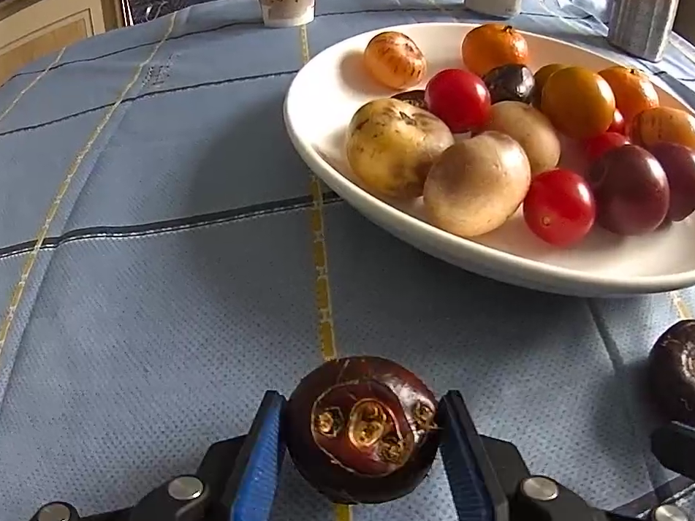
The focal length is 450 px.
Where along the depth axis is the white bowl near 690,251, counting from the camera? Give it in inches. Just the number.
6.5
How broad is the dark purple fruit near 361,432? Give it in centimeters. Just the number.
3.7
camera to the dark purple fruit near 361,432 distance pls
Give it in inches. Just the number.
4.1
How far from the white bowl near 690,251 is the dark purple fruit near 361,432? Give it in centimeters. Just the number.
17.0
